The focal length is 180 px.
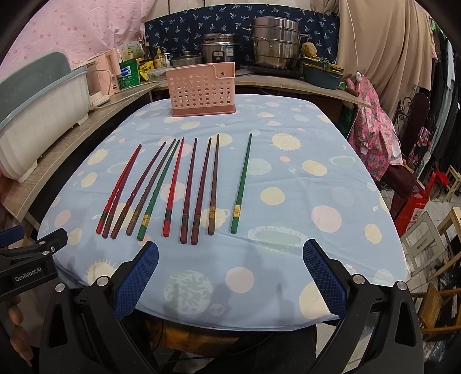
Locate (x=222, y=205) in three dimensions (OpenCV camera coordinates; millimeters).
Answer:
(-12, 16, 241)

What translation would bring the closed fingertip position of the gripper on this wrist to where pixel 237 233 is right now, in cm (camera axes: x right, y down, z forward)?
(0.6, 1.1, 8.1)

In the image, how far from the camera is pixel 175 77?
38.2 cm

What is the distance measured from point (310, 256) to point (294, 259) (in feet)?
0.298

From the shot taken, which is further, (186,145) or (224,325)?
(186,145)

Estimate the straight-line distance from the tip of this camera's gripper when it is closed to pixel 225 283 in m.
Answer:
0.069

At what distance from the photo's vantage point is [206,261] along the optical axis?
186mm

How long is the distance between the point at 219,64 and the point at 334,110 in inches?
28.15

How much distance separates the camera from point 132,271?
0.245ft

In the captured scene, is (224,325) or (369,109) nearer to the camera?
(224,325)

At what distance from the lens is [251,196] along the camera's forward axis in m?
0.249

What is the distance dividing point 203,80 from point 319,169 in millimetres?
354

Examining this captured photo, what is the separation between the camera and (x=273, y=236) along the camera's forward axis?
0.672 feet

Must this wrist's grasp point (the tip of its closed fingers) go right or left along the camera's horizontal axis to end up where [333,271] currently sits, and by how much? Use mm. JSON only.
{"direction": "right", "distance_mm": 50}

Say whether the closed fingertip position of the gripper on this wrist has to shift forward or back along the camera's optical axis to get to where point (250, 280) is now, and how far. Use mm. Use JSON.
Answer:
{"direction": "forward", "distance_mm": 41}

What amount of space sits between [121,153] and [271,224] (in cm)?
35.8

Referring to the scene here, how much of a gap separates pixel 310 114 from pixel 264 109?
0.460 feet

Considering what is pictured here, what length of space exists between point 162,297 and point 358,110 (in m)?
1.130

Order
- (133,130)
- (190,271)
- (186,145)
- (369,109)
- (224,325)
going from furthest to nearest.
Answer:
(369,109) → (133,130) → (186,145) → (190,271) → (224,325)

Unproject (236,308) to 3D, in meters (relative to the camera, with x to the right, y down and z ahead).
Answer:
(0.005, 0.113, 0.150)

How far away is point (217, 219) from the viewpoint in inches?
8.87

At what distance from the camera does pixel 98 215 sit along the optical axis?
23.0 cm

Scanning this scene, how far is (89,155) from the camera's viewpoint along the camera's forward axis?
1.190 feet

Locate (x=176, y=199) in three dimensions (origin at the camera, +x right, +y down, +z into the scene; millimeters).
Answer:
(-79, 9, 250)

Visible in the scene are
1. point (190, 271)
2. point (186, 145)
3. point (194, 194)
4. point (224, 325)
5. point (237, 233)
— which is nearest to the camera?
point (224, 325)

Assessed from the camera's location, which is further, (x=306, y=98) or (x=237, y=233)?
(x=306, y=98)

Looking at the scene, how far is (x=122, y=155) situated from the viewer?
0.342 metres
